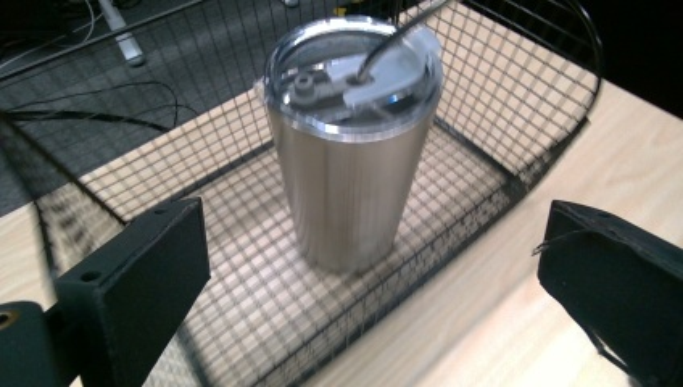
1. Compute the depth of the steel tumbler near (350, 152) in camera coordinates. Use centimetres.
17.4cm
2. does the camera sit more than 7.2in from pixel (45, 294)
Yes
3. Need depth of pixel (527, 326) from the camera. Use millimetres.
268mm
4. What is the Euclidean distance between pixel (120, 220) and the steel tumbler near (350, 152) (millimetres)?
237mm
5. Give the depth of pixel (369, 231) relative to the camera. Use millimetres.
241mm
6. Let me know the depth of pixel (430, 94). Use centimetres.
17.8cm
